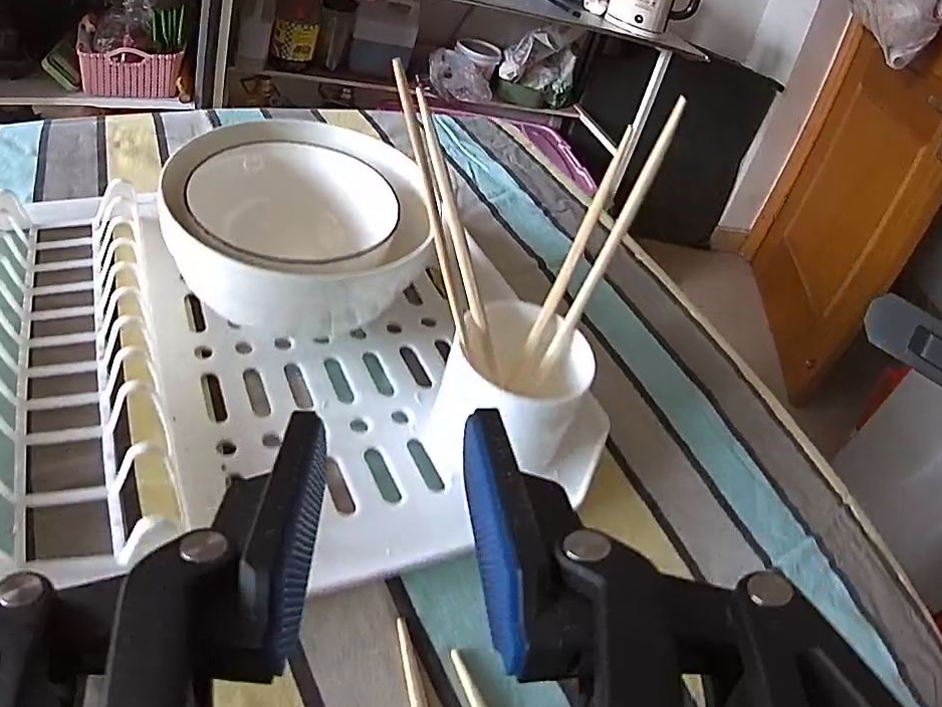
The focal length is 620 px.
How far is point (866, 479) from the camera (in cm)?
101.1
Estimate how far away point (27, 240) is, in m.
0.348
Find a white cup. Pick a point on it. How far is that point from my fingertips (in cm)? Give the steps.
Where the fingertips would meet: at (389, 430), depth ≈ 13.1 cm
White cup: at (541, 414), depth ≈ 25.6 cm
Ahead = object depth - fingertip depth = 25.6 - 13.1 = 12.5 cm
Right of the fingertips ≈ 6.5 cm
Down from the fingertips ≈ 2.8 cm
Distance = sqrt(ahead^2 + right^2 + down^2) = sqrt(12.5^2 + 6.5^2 + 2.8^2) = 14.4 cm
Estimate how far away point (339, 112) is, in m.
0.596
